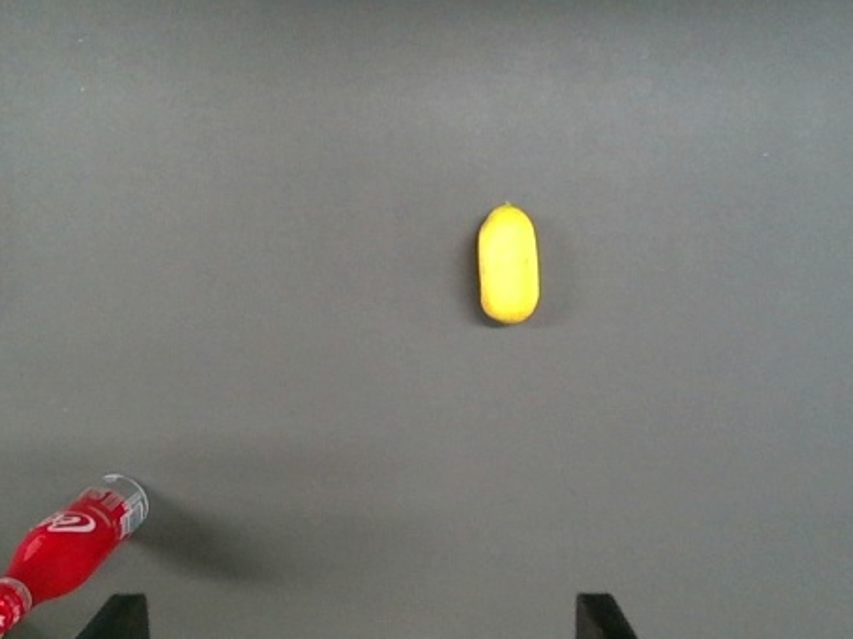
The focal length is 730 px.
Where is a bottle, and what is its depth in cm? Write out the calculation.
Pixel: (62, 551)
Edge pixels: (31, 529), (83, 581)
Size in pixels = √((83 − 31)² + (581 − 529)²) = 74 px
True size ≈ 5.2 cm
Depth = focal length × true size / size in pixels = 730 × 5.2 / 74 = 51.3 cm
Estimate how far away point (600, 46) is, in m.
0.543
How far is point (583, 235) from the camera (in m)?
0.569
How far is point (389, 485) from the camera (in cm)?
61.3
